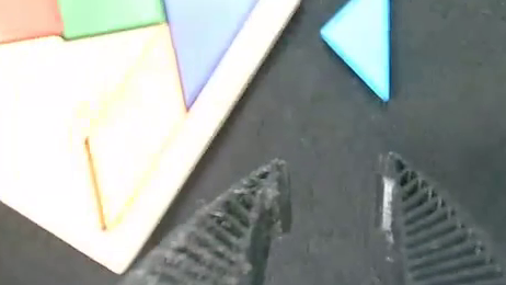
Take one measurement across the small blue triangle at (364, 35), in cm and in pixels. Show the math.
Physical size ≈ 2.7 cm
Edges: (320, 35), (391, 35)
Size in pixels = 391 - 320 = 71 px
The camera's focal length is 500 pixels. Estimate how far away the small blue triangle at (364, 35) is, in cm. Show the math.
Depth = focal length · physical size / size in pixels = 500 · 2.7 / 71 = 19.0 cm
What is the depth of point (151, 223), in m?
0.181
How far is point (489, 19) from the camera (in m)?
0.198
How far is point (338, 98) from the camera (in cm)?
19.2
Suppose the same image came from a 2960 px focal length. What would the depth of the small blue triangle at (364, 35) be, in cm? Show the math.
Depth = focal length · physical size / size in pixels = 2960 · 2.7 / 71 = 112.6 cm
